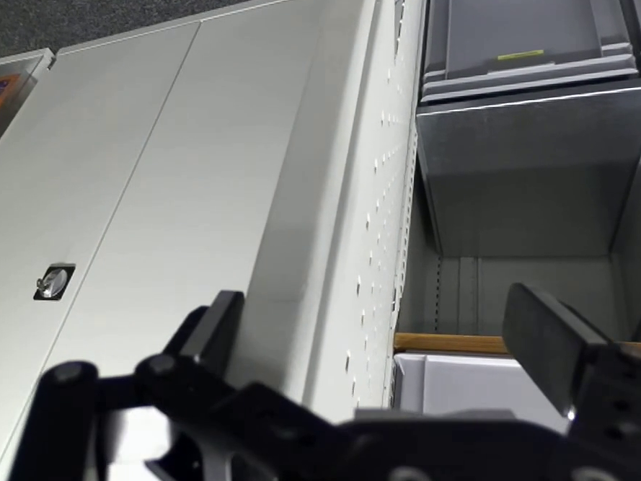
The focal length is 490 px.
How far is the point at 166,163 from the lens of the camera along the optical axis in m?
1.201

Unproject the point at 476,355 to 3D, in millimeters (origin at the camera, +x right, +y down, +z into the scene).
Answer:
(220, 164, 730)

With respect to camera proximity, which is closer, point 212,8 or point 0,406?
point 0,406

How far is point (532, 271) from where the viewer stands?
4.756ft

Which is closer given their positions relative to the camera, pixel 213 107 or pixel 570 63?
pixel 570 63

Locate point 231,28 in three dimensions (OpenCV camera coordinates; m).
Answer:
(-0.269, -0.641, 1.469)

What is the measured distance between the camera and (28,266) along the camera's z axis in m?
1.149

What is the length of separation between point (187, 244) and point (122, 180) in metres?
0.342

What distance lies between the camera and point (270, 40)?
136.5 centimetres

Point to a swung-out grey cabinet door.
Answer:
[296,254]

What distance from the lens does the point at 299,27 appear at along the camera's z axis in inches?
53.27

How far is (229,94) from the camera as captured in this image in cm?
128.4

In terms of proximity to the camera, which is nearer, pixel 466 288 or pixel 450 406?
pixel 450 406

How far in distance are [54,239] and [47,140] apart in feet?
1.494

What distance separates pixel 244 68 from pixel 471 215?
72.6 cm

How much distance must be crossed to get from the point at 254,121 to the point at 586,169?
0.755 meters

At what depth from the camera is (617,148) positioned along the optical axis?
1.091 m

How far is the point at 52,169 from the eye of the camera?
1.354 metres
